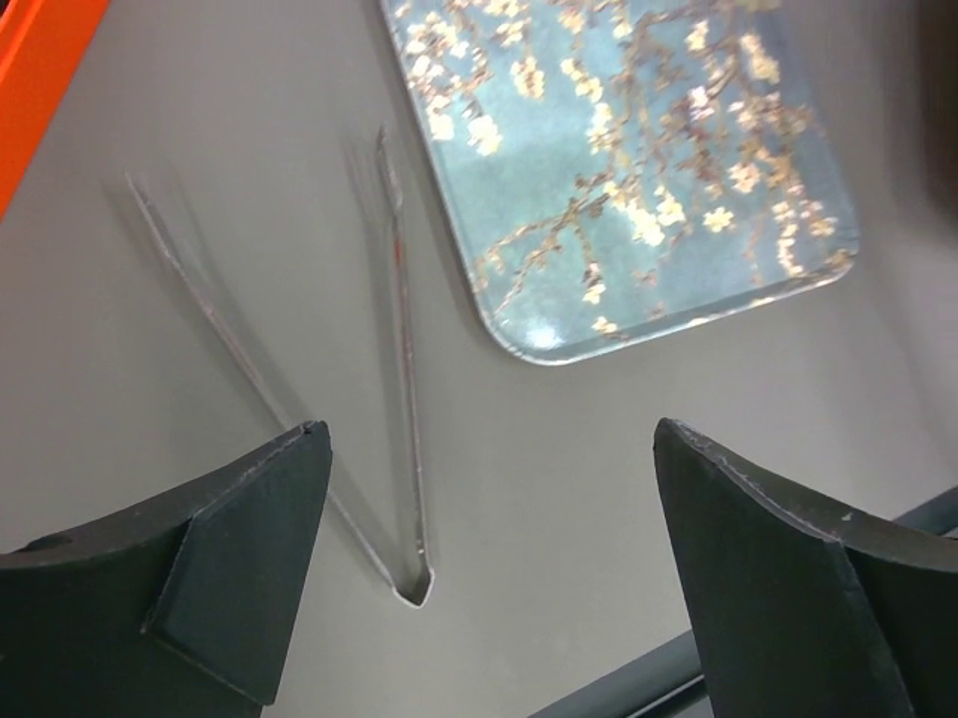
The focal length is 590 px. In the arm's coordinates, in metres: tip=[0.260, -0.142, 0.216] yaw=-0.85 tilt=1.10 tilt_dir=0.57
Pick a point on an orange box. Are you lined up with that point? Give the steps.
Orange box: pixel (45, 33)
Going straight down, the gripper lands at: (398, 462)
Gap right in the image ≈ -0.187 m
Gap up in the image ≈ 0.207 m
Image right, in the arm's axes = (cos(yaw), sin(yaw)) = (cos(-0.85), sin(-0.85)) = (0.660, -0.751)
Image up, in the arm's axes = (-sin(yaw), cos(yaw)) = (0.751, 0.660)
Move = gap right × image right + gap up × image up = -0.187 × (0.660, -0.751) + 0.207 × (0.751, 0.660) = (0.032, 0.277) m
New position = tip + move = (0.260, -0.142) + (0.032, 0.277) = (0.292, 0.135) m
Distance to move = √(0.032² + 0.277²) = 0.279 m
Lined up (within 0.02 m)? 0.279 ≥ 0.02, so no
